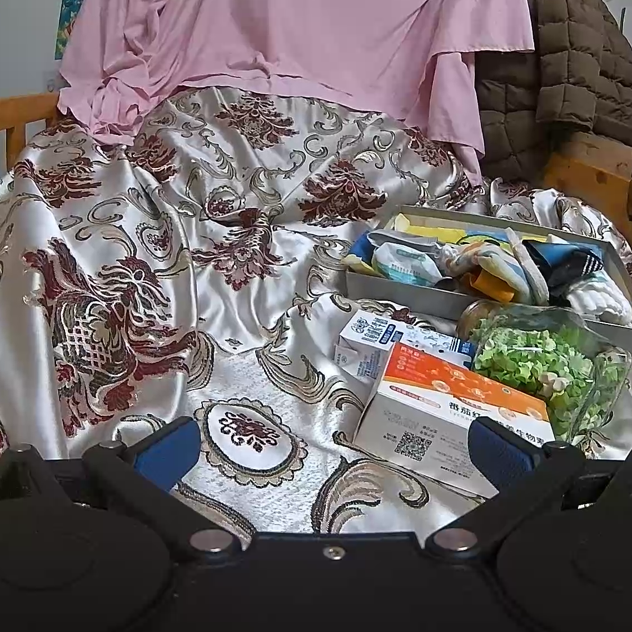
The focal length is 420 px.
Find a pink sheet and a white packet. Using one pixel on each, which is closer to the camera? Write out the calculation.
Pink sheet: pixel (297, 32), depth: about 90.0 cm
White packet: pixel (405, 265), depth: about 43.3 cm
Compare the depths: 43.3 < 90.0
Closer: white packet
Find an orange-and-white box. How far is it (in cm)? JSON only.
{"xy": [447, 410], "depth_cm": 23.0}
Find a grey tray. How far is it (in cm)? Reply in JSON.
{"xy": [447, 302], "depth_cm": 41.2}
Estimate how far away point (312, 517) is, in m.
0.182
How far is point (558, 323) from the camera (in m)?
0.347
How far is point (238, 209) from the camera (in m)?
0.566
